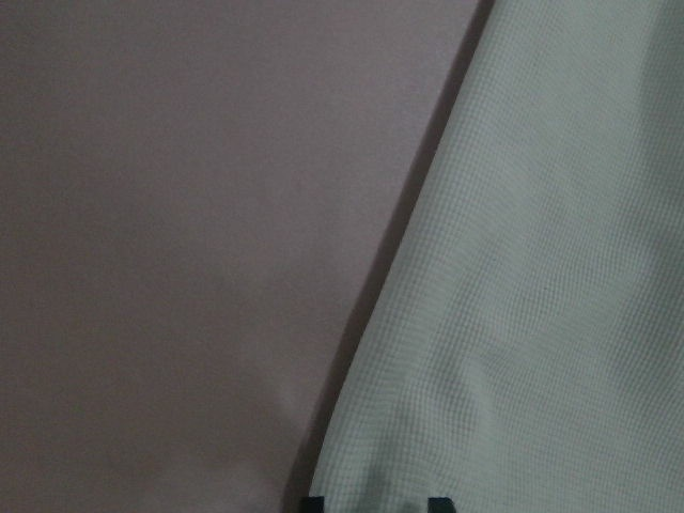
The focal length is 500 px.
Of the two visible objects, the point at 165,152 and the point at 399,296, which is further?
the point at 399,296

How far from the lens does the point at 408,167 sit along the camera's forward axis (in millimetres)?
181

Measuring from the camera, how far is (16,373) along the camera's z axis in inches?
5.20

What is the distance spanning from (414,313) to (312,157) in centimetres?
6.4

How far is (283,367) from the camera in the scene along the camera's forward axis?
0.161 meters

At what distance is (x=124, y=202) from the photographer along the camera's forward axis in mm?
144

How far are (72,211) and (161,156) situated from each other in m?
0.029

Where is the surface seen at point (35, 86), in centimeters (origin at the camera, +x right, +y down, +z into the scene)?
(-8.4, -4.7, 13.5)

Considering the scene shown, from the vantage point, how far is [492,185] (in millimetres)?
190

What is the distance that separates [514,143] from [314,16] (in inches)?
3.56

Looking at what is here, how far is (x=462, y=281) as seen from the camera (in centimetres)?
18.4

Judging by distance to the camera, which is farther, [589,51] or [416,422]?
[589,51]

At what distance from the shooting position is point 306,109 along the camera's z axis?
0.544 feet

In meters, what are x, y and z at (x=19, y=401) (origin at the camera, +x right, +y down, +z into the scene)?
(-0.086, 0.038, 0.132)

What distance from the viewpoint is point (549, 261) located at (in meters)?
0.202

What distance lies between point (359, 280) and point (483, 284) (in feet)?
0.163

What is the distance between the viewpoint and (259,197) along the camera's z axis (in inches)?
6.27

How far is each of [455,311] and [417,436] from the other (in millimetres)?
46

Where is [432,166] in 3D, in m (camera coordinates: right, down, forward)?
(0.033, -0.034, 0.183)

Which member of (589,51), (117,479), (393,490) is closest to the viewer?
(117,479)

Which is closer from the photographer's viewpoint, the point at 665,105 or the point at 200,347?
the point at 200,347

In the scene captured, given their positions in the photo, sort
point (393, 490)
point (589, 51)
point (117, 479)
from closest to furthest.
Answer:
point (117, 479), point (393, 490), point (589, 51)
